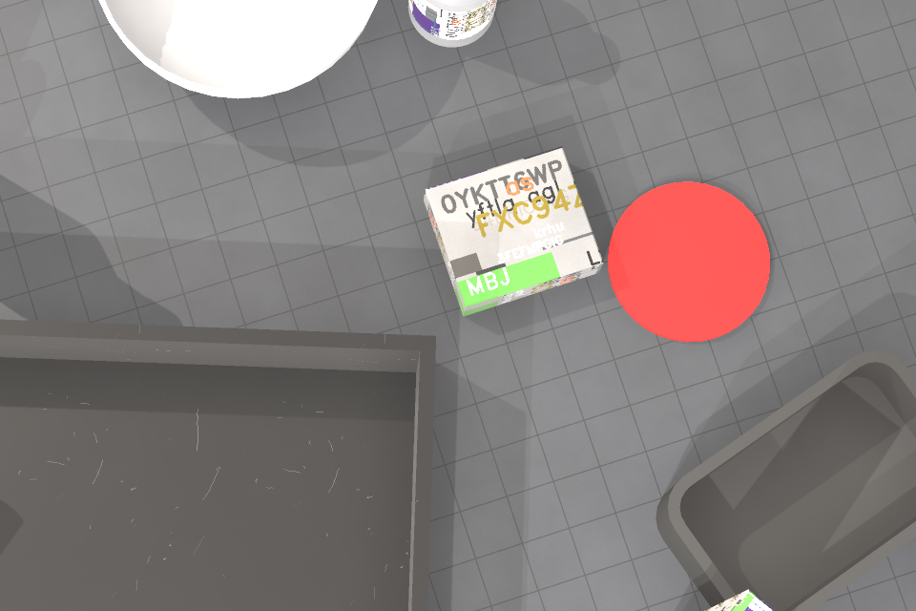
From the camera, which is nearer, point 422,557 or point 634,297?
point 422,557

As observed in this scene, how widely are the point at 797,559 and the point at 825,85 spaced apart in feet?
0.948

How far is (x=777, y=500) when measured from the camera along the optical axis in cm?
139.6

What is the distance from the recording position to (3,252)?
1.406 meters

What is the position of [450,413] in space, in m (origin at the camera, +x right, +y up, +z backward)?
(-0.004, -0.063, -1.400)

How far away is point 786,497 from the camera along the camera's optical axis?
1396 mm

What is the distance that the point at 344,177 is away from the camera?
56.10 inches

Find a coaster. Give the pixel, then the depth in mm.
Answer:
(688,262), 1420 mm

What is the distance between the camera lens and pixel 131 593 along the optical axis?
4.486 feet

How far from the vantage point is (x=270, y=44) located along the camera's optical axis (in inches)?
56.44

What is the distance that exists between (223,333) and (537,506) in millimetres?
213

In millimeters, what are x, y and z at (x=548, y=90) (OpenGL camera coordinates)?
(54, 130, -1441)

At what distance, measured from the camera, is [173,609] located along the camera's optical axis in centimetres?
136.7

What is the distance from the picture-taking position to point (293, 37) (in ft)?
4.703

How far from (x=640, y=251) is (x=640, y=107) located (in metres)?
0.090

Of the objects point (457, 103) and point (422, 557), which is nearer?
point (422, 557)

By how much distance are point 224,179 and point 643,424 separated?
28.7 centimetres
